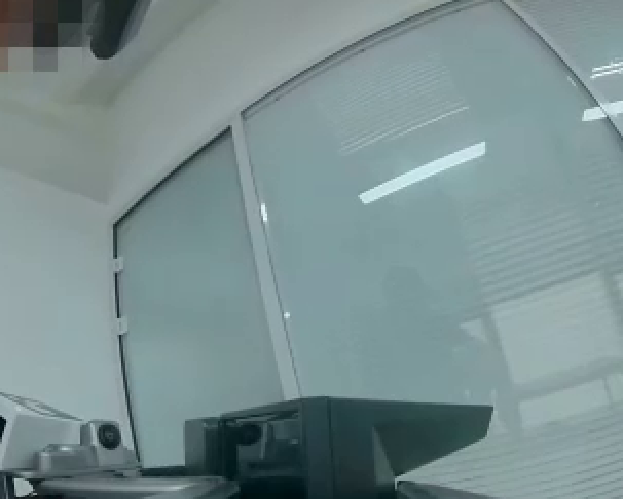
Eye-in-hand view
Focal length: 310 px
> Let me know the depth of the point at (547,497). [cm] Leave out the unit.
45.8
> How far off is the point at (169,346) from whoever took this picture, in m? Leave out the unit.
1.130
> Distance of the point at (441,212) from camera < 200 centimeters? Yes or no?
Yes
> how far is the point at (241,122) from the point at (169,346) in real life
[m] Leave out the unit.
0.944
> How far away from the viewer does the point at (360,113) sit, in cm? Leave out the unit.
101.6
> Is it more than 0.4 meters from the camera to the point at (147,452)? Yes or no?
Yes
